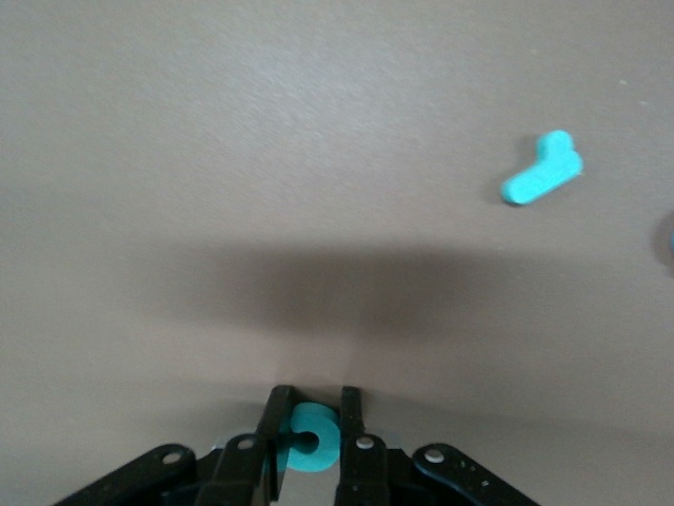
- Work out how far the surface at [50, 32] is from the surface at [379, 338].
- 15.7 cm
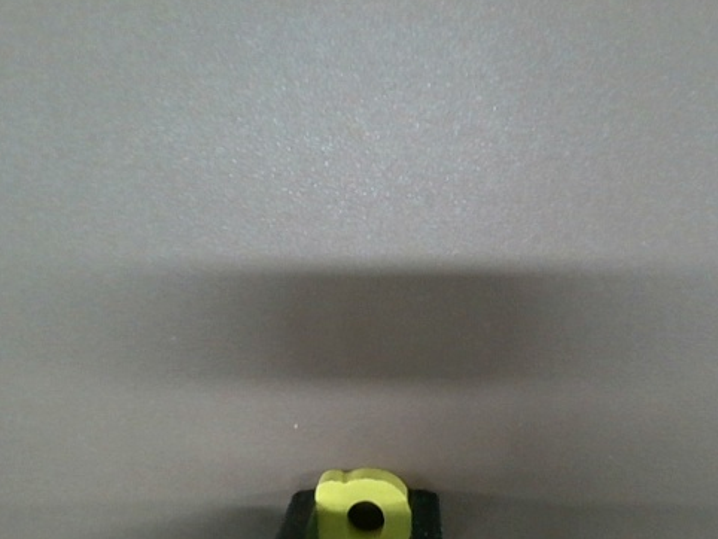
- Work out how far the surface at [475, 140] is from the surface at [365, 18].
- 4.0 cm
